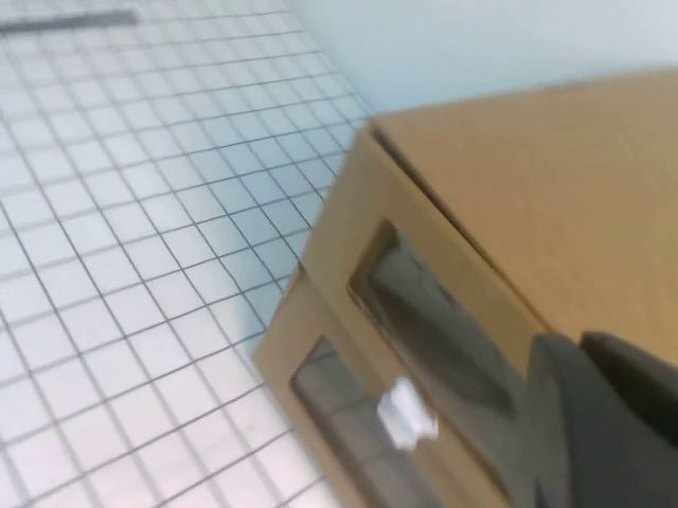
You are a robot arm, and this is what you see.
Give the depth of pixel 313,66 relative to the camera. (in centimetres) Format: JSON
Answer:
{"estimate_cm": 95.8}
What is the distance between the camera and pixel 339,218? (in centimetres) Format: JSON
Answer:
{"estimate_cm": 41.7}
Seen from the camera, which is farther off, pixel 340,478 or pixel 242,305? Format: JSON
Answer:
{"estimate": "pixel 242,305"}
